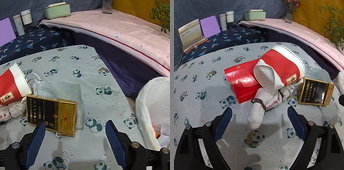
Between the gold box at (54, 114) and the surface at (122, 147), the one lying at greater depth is the gold box at (54, 114).
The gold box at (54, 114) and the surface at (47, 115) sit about 0.014 m from each other.
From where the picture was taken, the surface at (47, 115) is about 0.170 m away.
